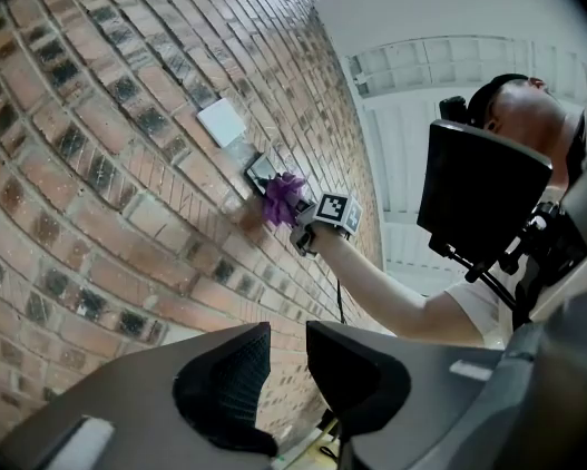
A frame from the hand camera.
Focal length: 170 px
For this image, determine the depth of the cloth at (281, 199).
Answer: Around 44 cm
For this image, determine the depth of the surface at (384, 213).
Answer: Around 209 cm
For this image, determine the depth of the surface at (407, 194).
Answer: Around 174 cm
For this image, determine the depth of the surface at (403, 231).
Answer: Around 216 cm
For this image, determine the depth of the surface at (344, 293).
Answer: Around 110 cm
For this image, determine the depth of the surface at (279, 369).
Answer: Around 58 cm
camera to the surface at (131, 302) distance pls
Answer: Around 21 cm
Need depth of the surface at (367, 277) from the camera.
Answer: Around 31 cm
